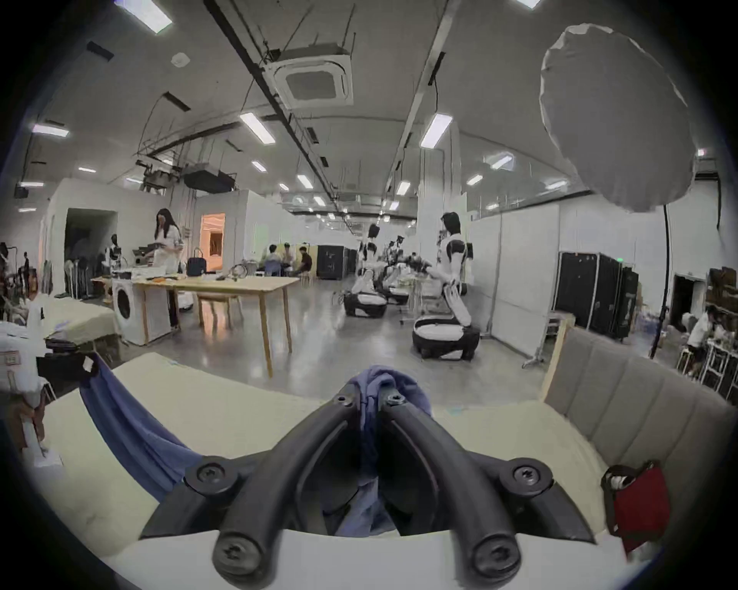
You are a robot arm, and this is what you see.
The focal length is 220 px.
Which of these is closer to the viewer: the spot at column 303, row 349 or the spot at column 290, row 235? the spot at column 303, row 349
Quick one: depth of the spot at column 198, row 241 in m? 5.82 m
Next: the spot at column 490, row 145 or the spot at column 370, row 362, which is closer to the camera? the spot at column 370, row 362
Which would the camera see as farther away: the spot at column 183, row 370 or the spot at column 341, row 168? the spot at column 341, row 168
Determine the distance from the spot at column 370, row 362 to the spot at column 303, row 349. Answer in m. 0.75 m
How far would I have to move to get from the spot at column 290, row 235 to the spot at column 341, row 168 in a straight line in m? 3.39 m
